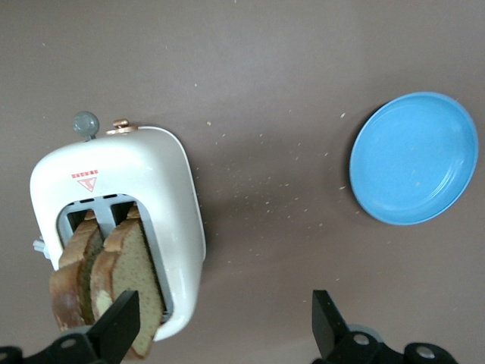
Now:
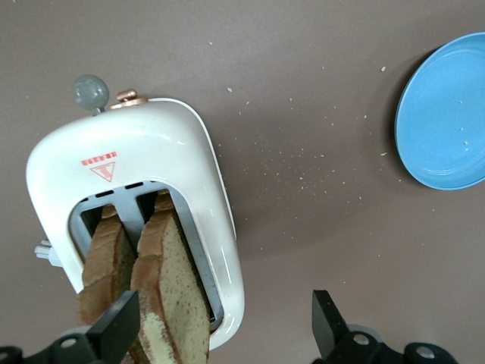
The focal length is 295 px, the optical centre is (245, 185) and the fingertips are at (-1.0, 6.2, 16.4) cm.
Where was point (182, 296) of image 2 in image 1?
[134, 285]
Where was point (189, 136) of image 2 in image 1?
[156, 163]
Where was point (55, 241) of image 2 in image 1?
[45, 234]
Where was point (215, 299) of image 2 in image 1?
[167, 295]
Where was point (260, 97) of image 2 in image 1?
[234, 131]
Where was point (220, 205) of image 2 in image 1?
[179, 219]
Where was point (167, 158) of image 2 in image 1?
[136, 178]
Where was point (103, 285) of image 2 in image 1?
[72, 268]
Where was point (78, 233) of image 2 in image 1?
[64, 229]
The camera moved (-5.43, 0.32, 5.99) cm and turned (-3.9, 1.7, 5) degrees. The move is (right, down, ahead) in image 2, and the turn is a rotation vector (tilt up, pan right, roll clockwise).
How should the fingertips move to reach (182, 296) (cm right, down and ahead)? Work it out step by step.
Same point in image 1: (134, 285)
Lens distortion: small
Corrected for the turn = (134, 285) rotated by (3.9, -1.7, -5) degrees = (135, 274)
Shift in x = 135 − 182 = -47 px
Pixels from centre = 135 − 245 = -110 px
Depth = (focal length × move right − pixels from centre × move ahead) / shift = (295 × (-5.43) − (-110) × 5.99) / (-47) = (-1601.85 − (-658.9)) / (-47) = -942.95 / (-47) = 20.1 cm
Right of the camera = (x − centre x) × depth / focal length = (182 − 245) × 20.1 / 295 = -4.3 cm
Down from the camera = (y − centre y) × depth / focal length = (296 − 185) × 20.1 / 295 = 7.6 cm
Offset = (right, down, depth) − fingertips = (-4.3, 7.6, 20.1) − (-1.0, 6.2, 16.4) = (-3.3, 1.4, 3.7) cm
Is that point where the fingertips would close? no
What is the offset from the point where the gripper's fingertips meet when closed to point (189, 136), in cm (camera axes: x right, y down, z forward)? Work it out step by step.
Same point in image 1: (156, 163)
Lens distortion: small
Corrected for the turn = (156, 163) rotated by (3.9, -1.7, -5) degrees = (143, 151)
Shift in x = 143 − 189 = -46 px
Pixels from centre = 143 − 245 = -102 px
Depth = (focal length × move right − pixels from centre × move ahead) / shift = (295 × (-5.43) − (-102) × 5.99) / (-46) = (-1601.85 − (-610.98)) / (-46) = -990.87 / (-46) = 21.5 cm
Right of the camera = (x − centre x) × depth / focal length = (189 − 245) × 21.5 / 295 = -4.1 cm
Down from the camera = (y − centre y) × depth / focal length = (136 − 185) × 21.5 / 295 = -3.6 cm
Offset = (right, down, depth) − fingertips = (-4.1, -3.6, 21.5) − (-1.0, 6.2, 16.4) = (-3.1, -9.8, 5.1) cm
Is that point where the fingertips would close? no
